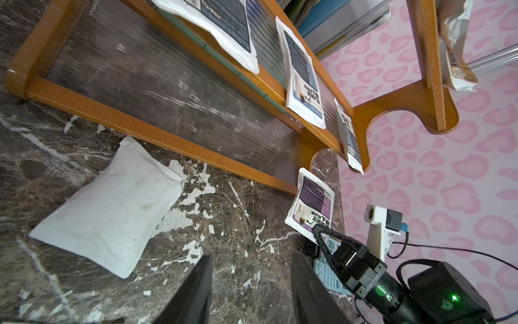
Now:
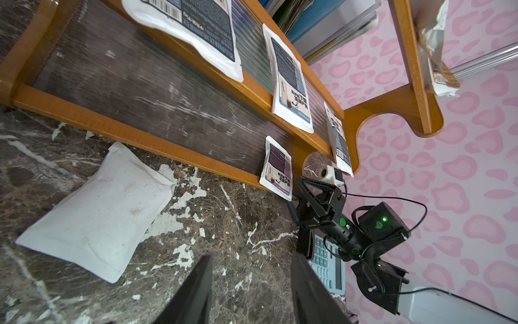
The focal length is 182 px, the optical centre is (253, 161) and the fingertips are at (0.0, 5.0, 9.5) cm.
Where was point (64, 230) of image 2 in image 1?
[77, 224]
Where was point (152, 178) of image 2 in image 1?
[163, 173]
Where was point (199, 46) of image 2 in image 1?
[217, 35]
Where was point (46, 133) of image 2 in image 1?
[58, 126]
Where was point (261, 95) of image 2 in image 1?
[275, 88]
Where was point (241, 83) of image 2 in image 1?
[256, 75]
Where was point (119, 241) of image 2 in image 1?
[130, 236]
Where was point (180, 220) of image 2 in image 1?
[189, 216]
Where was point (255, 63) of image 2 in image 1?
[268, 56]
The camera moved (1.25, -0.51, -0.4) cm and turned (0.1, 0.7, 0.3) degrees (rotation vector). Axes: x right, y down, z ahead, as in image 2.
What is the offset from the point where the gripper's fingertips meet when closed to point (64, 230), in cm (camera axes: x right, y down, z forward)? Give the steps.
In image 1: (77, 224)
Lens distortion: small
With the camera's turn undone = (77, 224) rotated by (-0.1, -0.7, -0.3) degrees = (73, 226)
Shift in x = 73 - 64 = 9 px, too small to triangulate
Estimated depth ≈ 17.8 cm
Right of the camera ≈ -18.5 cm
Down from the camera ≈ 6.4 cm
From the fingertips = (right, down, depth) - fingertips = (-18.5, 6.4, 17.8) - (0.0, 5.0, 9.5) = (-18.5, 1.4, 8.3) cm
Between the fingers? no
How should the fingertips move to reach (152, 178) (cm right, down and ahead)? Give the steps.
In image 1: (163, 173)
Lens distortion: small
With the camera's turn undone = (163, 173) rotated by (-0.1, -0.7, -0.3) degrees = (160, 174)
Shift in x = 160 - 152 = 8 px, too small to triangulate
Estimated depth ≈ 24.5 cm
Right of the camera ≈ -13.5 cm
Down from the camera ≈ 2.1 cm
From the fingertips = (right, down, depth) - fingertips = (-13.5, 2.1, 24.5) - (0.0, 5.0, 9.5) = (-13.5, -2.9, 15.0) cm
Between the fingers? no
